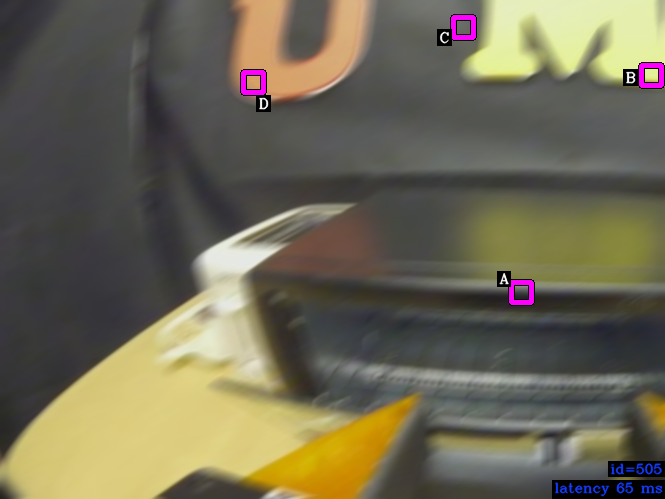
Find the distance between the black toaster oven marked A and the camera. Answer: 6.8 in or so.
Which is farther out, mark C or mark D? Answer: Mark D lies farther out.
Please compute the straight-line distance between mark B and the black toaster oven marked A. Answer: Approximately 22.3 in.
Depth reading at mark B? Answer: Around 17.6 in.
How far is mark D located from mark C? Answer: About 15.8 in, straight-line.
